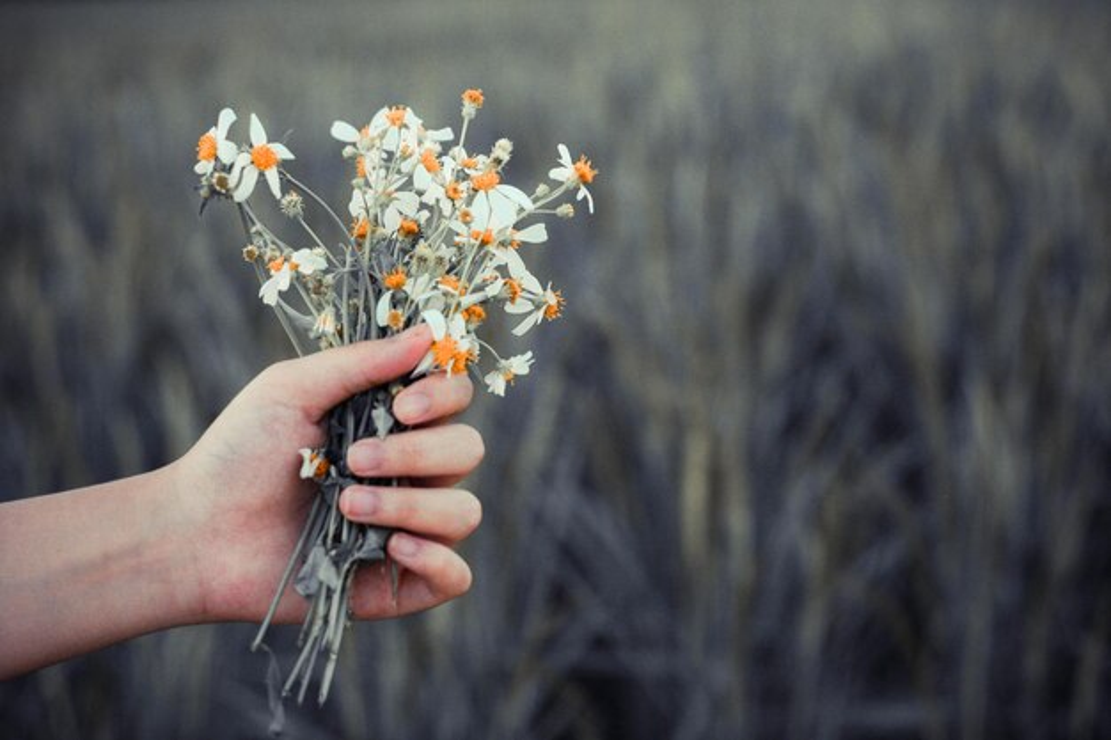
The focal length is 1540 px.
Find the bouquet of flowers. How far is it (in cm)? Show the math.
Location: (382, 291)
Endpoints: (302, 696), (472, 89)
Size in the image = sqrt((472 - 302)^2 + (696 - 89)^2) = 630 px
Actual size ≈ 21.9 cm
Distance = focal length * actual size / size in the image = 1540 * 21.9 / 630 = 53.5 cm
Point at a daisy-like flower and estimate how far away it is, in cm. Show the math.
Location: (260, 162)
Endpoints: (245, 199), (261, 123)
Size in the image = sqrt((261 - 245)^2 + (199 - 123)^2) = 78 px
Actual size ≈ 2.6 cm
Distance = focal length * actual size / size in the image = 1540 * 2.6 / 78 = 51.3 cm
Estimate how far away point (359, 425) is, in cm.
57.4
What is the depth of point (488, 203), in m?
0.52
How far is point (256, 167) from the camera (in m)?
0.52
